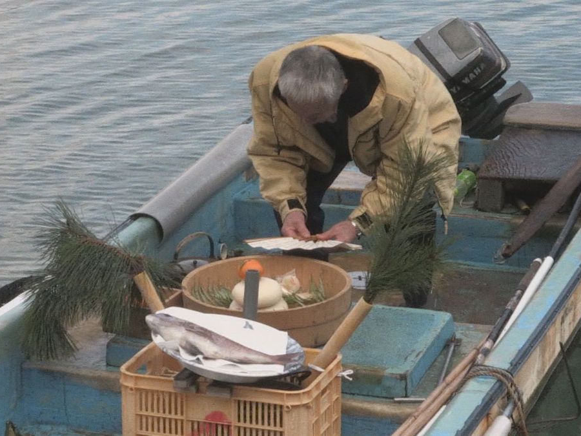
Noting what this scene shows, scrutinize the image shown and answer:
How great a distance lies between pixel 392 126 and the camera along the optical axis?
4083mm

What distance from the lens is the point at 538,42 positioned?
11.1 m

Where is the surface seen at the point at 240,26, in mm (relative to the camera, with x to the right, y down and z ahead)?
(-492, -1885, 12077)

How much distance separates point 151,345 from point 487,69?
2.97 meters

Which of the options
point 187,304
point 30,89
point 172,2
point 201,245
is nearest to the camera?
point 187,304

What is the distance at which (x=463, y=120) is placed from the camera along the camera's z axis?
6228mm

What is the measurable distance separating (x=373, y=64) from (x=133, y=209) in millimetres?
4101

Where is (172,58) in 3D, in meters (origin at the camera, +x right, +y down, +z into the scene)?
(-1.08, -1.46, 11.22)

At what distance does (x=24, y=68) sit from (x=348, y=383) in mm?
7818

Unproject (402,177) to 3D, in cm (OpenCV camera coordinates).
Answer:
(33, -12, 364)

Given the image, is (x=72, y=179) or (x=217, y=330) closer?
(x=217, y=330)

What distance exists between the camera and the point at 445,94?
14.6 feet

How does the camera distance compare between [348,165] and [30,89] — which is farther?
[30,89]

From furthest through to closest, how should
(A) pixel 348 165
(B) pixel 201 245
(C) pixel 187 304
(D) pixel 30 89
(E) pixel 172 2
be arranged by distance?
(E) pixel 172 2, (D) pixel 30 89, (A) pixel 348 165, (B) pixel 201 245, (C) pixel 187 304

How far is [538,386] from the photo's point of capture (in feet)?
14.1

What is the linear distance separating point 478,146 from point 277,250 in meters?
2.05

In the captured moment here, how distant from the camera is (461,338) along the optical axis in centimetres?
419

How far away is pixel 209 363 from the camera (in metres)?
3.15

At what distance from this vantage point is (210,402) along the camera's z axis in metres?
3.25

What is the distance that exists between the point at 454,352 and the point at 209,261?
3.39 ft

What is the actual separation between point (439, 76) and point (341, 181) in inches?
27.9

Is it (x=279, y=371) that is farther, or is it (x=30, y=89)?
(x=30, y=89)

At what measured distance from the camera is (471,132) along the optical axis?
6311 mm
